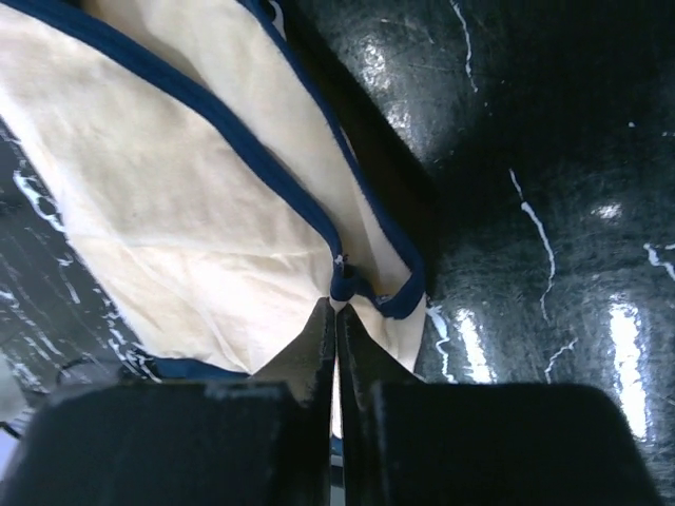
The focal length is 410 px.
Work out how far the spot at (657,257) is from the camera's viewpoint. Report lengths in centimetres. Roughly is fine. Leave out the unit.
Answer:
10
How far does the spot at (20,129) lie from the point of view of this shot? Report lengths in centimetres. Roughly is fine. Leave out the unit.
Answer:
14
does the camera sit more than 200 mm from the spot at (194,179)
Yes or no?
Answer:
No
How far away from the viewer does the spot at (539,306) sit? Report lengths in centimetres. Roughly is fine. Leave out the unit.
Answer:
13
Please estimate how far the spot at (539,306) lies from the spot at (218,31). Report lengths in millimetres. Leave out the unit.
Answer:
124
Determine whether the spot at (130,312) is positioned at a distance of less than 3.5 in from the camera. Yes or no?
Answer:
No
